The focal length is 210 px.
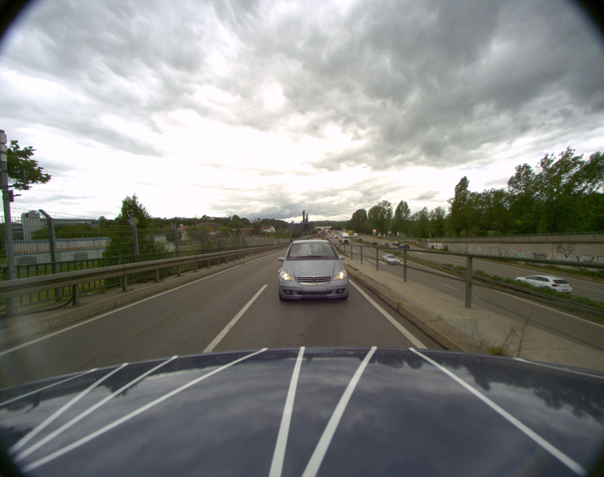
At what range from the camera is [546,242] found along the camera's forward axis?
1193 inches

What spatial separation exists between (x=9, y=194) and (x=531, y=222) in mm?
73098

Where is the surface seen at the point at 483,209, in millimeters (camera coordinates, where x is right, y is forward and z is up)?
(40228, 47214, 7020)

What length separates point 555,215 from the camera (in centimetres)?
4288

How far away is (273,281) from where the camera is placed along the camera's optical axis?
8.75 metres

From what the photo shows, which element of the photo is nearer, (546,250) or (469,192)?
(546,250)

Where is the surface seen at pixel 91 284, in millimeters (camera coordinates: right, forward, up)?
(-5128, 5137, -1048)

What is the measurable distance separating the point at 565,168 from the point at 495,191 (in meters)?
12.3

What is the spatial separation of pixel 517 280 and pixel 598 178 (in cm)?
4045

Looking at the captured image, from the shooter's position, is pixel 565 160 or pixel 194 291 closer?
pixel 194 291

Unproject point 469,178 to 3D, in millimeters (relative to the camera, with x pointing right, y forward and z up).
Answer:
(52314, 66818, 19539)

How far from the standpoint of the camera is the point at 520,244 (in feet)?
112

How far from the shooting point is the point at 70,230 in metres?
5.62

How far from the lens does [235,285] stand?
806 centimetres

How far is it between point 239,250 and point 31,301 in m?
14.9

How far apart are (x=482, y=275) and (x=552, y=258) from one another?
1583 centimetres

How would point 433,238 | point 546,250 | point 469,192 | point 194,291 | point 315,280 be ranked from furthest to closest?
point 433,238, point 469,192, point 546,250, point 194,291, point 315,280

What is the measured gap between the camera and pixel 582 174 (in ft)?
125

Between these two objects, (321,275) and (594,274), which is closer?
(321,275)

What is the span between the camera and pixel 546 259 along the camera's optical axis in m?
30.5

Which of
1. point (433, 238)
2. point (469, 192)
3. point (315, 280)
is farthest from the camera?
point (433, 238)

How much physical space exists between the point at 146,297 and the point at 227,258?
7943 mm

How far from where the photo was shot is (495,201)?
46.3 meters
